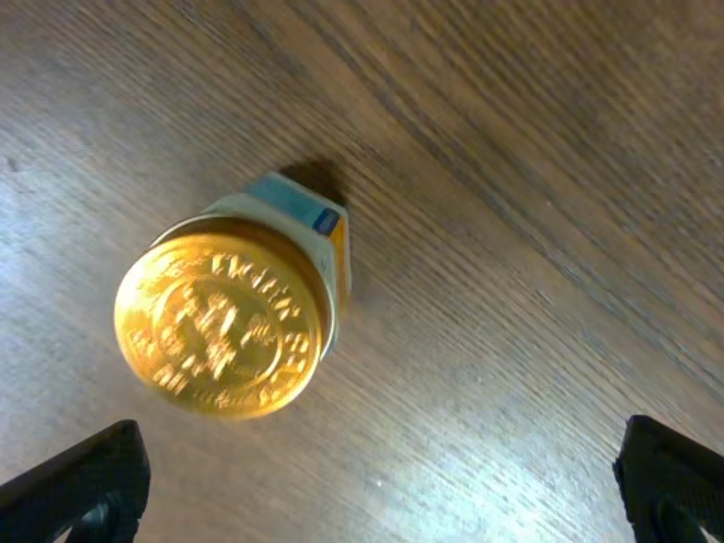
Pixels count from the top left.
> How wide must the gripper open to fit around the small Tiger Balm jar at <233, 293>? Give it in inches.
1.6 in
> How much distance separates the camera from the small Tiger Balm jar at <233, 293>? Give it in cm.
9.1 cm
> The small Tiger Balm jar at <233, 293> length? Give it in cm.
5.9 cm
